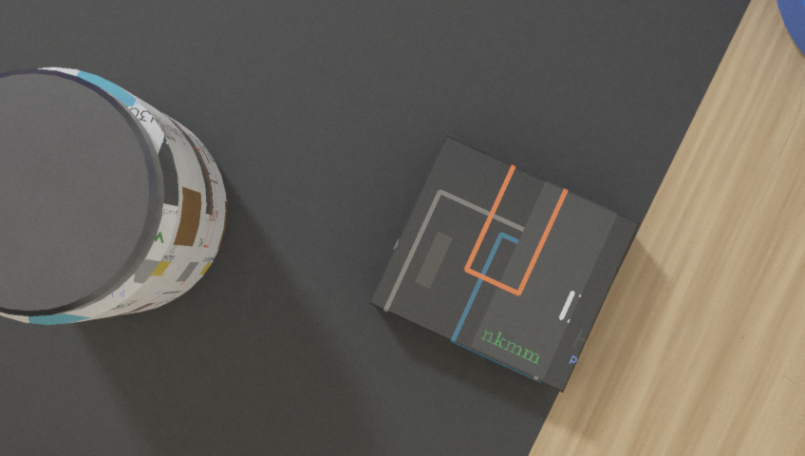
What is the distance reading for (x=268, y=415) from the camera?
1.606ft

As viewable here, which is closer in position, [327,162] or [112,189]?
[112,189]

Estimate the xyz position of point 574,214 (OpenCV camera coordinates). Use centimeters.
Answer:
(7.0, -0.6, 46.2)

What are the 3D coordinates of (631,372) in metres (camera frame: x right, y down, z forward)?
(0.098, 0.062, 0.488)

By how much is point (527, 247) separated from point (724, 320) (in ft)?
0.32

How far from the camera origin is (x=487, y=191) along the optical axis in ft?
1.52

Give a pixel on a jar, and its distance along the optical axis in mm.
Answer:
(99, 200), 369 mm

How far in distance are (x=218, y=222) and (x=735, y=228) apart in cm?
22.0

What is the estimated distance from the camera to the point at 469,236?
46.2cm

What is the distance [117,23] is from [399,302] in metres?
0.17

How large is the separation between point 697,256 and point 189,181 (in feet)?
0.72

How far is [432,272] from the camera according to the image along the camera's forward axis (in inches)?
18.19

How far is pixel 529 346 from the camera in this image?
461 mm

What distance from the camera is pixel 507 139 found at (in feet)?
1.61

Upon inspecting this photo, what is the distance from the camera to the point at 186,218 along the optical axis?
0.40 m

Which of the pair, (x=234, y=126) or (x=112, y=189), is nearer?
(x=112, y=189)

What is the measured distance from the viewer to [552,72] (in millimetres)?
493

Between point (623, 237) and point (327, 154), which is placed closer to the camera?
point (623, 237)
